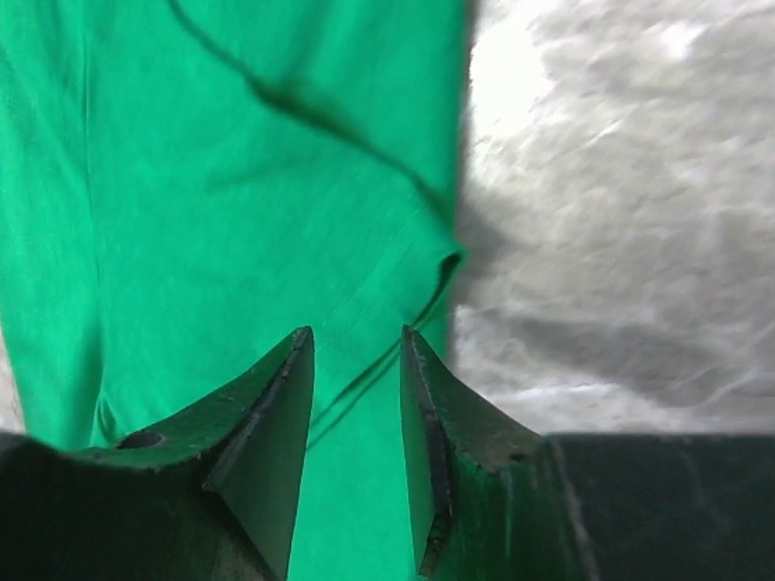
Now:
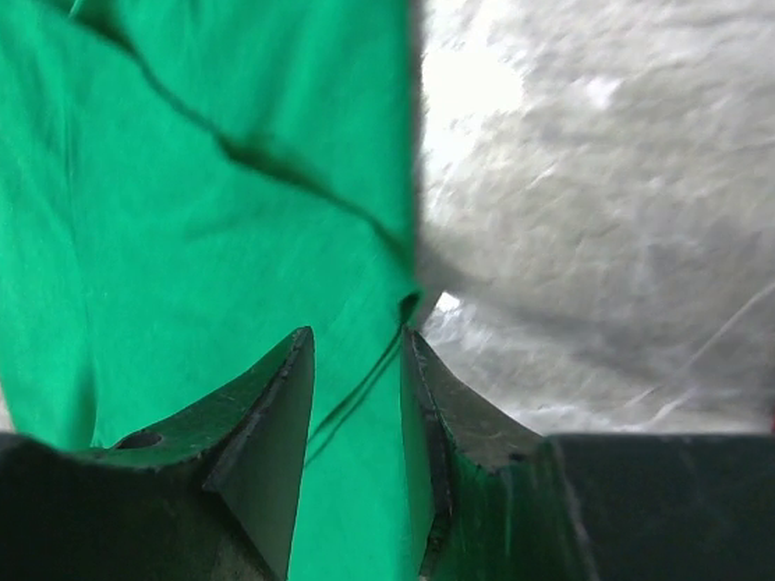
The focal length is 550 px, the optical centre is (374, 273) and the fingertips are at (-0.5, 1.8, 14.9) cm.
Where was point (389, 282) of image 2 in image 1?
[428, 242]
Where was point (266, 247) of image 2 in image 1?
[295, 200]
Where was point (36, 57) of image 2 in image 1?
out of view
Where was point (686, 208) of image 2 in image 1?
[765, 172]
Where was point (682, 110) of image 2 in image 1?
[772, 62]
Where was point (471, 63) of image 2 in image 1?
[534, 6]
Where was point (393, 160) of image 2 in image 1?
[442, 108]
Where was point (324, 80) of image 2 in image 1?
[372, 15]
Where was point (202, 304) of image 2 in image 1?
[222, 260]
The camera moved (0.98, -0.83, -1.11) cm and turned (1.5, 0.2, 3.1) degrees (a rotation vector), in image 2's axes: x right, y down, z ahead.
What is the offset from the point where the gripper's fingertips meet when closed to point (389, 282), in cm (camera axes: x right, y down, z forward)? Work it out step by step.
In image 1: (428, 242)
Lens distortion: small
Without the rotation = (428, 242) rotated by (-1.5, -0.2, -3.1) degrees = (425, 254)
Disparity in x = 425 − 389 = 36 px
Pixels from centre = 425 − 374 = 51 px
Depth = (focal length × move right − pixels from centre × move ahead) / disparity = (550 × 0.98 − 51 × (-1.11)) / 36 = (539 − (-56.61)) / 36 = 595.61 / 36 = 16.5 cm
Right of the camera = (x − centre x) × depth / focal length = (389 − 374) × 16.5 / 550 = 0.5 cm
Down from the camera = (y − centre y) × depth / focal length = (282 − 273) × 16.5 / 550 = 0.3 cm
Offset = (right, down, depth) − fingertips = (0.5, 0.3, 16.5) − (-0.5, 1.8, 14.9) = (1.0, -1.5, 1.6) cm
Would the fingertips close on that exact spot? no
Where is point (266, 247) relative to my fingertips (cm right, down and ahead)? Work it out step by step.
In image 1: (295, 200)
Lens distortion: small
Without the rotation = (295, 200) rotated by (-1.5, -0.2, -3.1) degrees = (290, 219)
Disparity in y = 219 − 247 = -28 px
Pixels from centre = 219 − 273 = -54 px
Depth = (focal length × move down − pixels from centre × move ahead) / disparity = (550 × (-0.83) − (-54) × (-1.11)) / (-28) = (-456.5 − 59.94) / (-28) = -516.44 / (-28) = 18.4 cm
Right of the camera = (x − centre x) × depth / focal length = (266 − 374) × 18.4 / 550 = -3.6 cm
Down from the camera = (y − centre y) × depth / focal length = (247 − 273) × 18.4 / 550 = -0.9 cm
Offset = (right, down, depth) − fingertips = (-3.6, -0.9, 18.4) − (-0.5, 1.8, 14.9) = (-3.1, -2.7, 3.5) cm
Would the fingertips close on that exact spot? no
